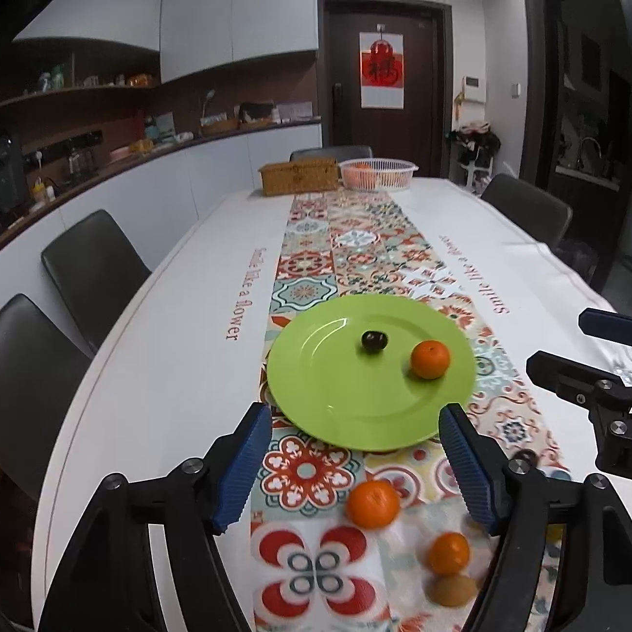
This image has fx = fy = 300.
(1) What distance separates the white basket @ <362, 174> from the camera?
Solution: 86.6 centimeters
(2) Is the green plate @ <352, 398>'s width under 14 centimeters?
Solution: no
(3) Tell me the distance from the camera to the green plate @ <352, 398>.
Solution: 28.8 centimeters
